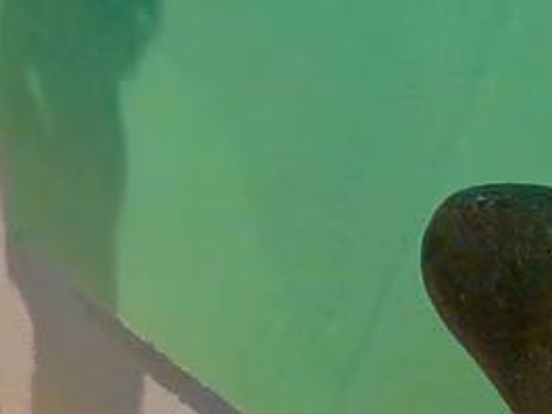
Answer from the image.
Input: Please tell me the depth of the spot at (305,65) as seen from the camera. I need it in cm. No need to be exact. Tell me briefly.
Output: From where the picture was taken, the spot at (305,65) is about 21 cm away.
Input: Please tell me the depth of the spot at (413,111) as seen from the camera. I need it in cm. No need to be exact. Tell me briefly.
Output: From where the picture was taken, the spot at (413,111) is about 20 cm away.
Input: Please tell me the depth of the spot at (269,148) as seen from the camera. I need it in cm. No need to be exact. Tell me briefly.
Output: From where the picture was taken, the spot at (269,148) is about 23 cm away.
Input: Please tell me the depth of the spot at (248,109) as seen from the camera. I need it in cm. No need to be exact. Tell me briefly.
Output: From where the picture was taken, the spot at (248,109) is about 23 cm away.
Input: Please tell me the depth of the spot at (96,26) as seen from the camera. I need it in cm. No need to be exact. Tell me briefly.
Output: From where the picture was taken, the spot at (96,26) is about 24 cm away.
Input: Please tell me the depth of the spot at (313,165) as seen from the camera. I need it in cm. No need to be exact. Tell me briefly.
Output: From where the picture was taken, the spot at (313,165) is about 22 cm away.
